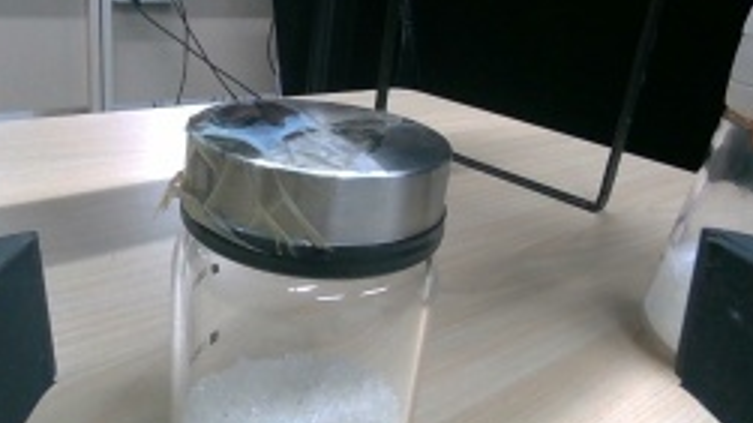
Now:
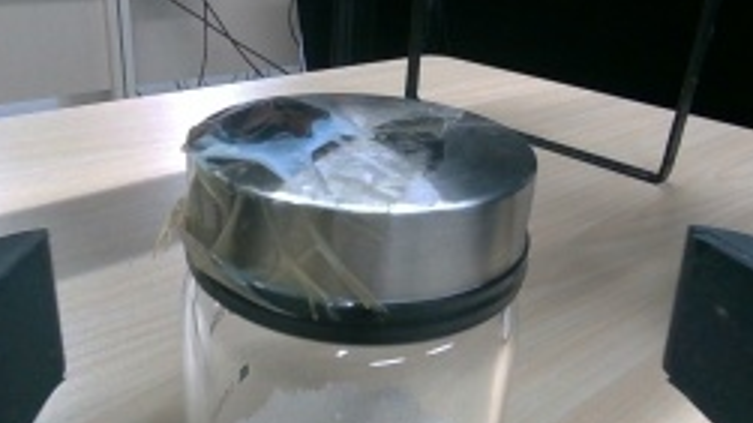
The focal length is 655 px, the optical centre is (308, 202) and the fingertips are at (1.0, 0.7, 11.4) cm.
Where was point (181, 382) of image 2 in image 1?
[163, 342]
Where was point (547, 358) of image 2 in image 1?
[479, 351]
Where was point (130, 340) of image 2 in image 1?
[113, 319]
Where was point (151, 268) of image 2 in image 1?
[130, 260]
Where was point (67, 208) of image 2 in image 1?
[50, 206]
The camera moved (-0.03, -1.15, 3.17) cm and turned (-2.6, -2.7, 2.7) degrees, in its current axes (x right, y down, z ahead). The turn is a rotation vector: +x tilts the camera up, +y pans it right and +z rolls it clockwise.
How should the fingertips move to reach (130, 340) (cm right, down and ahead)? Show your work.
In image 1: (113, 319)
Lens distortion: small
With the camera's turn undone = (113, 319) rotated by (2.6, 2.7, -2.7) degrees = (152, 295)
Disparity in y = 295 − 340 = -45 px
Pixels from centre = 295 − 202 = 93 px
Depth = (focal length × move down − pixels from centre × move ahead) / disparity = (655 × (-1.15) − 93 × 3.17) / (-45) = (-753.25 − 294.81) / (-45) = -1048.06 / (-45) = 23.3 cm
Right of the camera = (x − centre x) × depth / focal length = (130 − 308) × 23.3 / 655 = -6.3 cm
Down from the camera = (y − centre y) × depth / focal length = (340 − 202) × 23.3 / 655 = 4.9 cm
Offset = (right, down, depth) − fingertips = (-6.3, 4.9, 23.3) − (1.0, 0.7, 11.4) = (-7.3, 4.2, 11.9) cm
Between the fingers? no
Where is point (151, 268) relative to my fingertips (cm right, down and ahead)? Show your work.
In image 1: (130, 260)
Lens distortion: small
With the camera's turn undone = (130, 260) rotated by (2.6, 2.7, -2.7) degrees = (165, 237)
Disparity in y = 237 − 268 = -31 px
Pixels from centre = 237 − 202 = 35 px
Depth = (focal length × move down − pixels from centre × move ahead) / disparity = (655 × (-1.15) − 35 × 3.17) / (-31) = (-753.25 − 110.95) / (-31) = -864.2 / (-31) = 27.9 cm
Right of the camera = (x − centre x) × depth / focal length = (151 − 308) × 27.9 / 655 = -6.7 cm
Down from the camera = (y − centre y) × depth / focal length = (268 − 202) × 27.9 / 655 = 2.8 cm
Offset = (right, down, depth) − fingertips = (-6.7, 2.8, 27.9) − (1.0, 0.7, 11.4) = (-7.7, 2.1, 16.5) cm
Between the fingers? no
